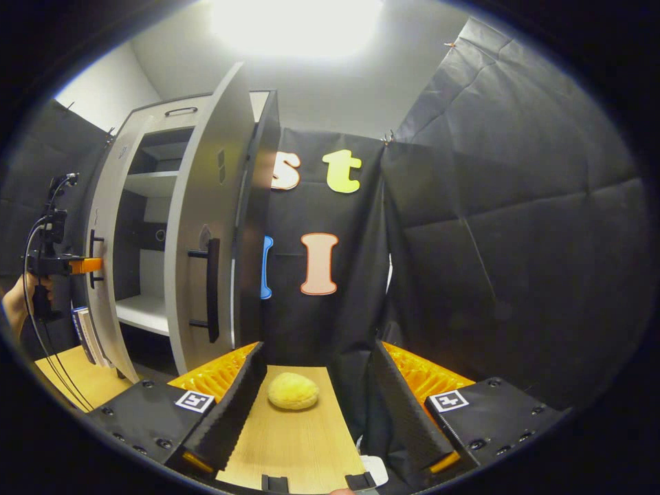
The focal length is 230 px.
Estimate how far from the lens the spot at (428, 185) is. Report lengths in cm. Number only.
66.7
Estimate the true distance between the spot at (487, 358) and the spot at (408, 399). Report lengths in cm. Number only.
54.6
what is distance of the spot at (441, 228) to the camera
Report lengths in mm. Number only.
619
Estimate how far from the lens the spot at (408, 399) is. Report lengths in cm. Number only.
7.3
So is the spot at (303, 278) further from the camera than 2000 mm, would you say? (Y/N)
N.
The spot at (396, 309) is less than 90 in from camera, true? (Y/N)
Y.
